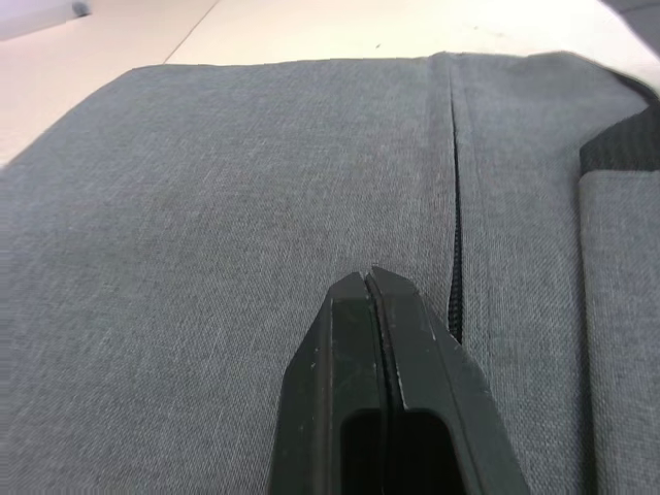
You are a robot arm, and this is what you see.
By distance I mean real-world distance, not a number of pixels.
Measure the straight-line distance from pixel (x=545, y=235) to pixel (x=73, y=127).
About 192 millimeters, straight-line.
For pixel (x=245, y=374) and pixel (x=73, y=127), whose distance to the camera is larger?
Pixel (x=73, y=127) is the more distant one.
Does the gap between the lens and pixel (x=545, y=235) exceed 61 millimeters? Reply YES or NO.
YES
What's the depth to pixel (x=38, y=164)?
Maybe 158 millimeters.
